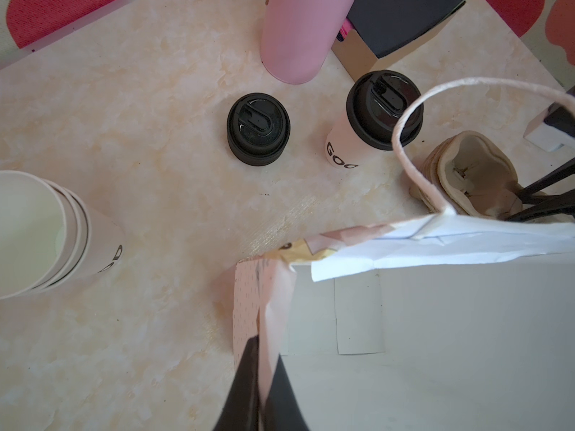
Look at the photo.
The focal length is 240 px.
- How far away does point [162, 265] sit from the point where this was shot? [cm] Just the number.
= 30
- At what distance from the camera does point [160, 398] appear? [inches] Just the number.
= 11
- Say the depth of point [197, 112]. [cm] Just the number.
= 35
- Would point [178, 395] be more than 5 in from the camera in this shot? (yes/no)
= yes
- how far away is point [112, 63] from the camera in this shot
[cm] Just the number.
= 33
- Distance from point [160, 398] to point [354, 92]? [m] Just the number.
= 0.41
